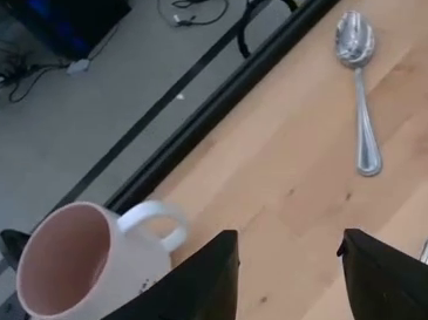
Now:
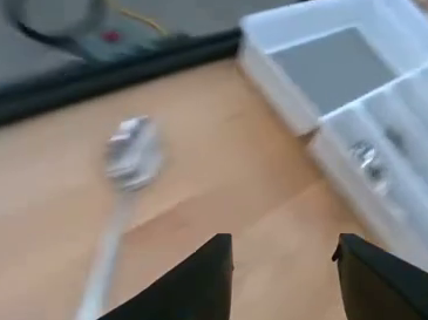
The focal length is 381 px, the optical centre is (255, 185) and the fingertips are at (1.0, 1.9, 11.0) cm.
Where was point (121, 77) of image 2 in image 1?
[320, 4]
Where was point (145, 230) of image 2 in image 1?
[383, 86]
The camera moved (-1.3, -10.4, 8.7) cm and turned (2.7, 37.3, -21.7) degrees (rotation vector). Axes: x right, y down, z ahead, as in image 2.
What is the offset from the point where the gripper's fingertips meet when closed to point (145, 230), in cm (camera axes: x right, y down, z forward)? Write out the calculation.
In image 1: (383, 86)
Lens distortion: small
With the camera's turn undone = (383, 86) rotated by (-2.7, -37.3, 21.7) degrees = (156, 113)
Parallax in y = 113 - 230 = -117 px
Pixels from centre = 113 - 185 = -72 px
Depth = (focal length × move down - pixels from centre × move ahead) / parallax = (381 × (-10.4) - (-72) × 8.7) / (-117) = (-3962.4 - (-626.4)) / (-117) = -3336 / (-117) = 28.5 cm
Right of the camera = (x - centre x) × depth / focal length = (145 - 255) × 28.5 / 381 = -8.2 cm
Down from the camera = (y - centre y) × depth / focal length = (230 - 185) × 28.5 / 381 = 3.4 cm
From the fingertips = (right, down, depth) - fingertips = (-8.2, 3.4, 28.5) - (1.0, 1.9, 11.0) = (-9.2, 1.5, 17.5) cm
Between the fingers? no
